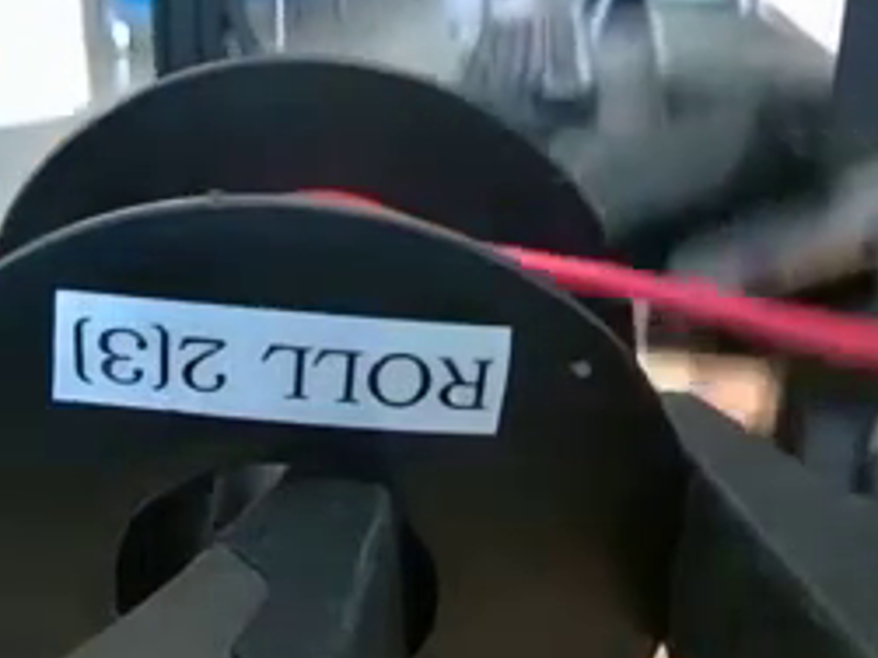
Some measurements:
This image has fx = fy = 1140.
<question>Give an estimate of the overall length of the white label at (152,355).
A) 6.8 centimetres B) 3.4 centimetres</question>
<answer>B)</answer>
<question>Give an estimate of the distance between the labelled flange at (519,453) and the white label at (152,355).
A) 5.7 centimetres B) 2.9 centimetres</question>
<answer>B)</answer>
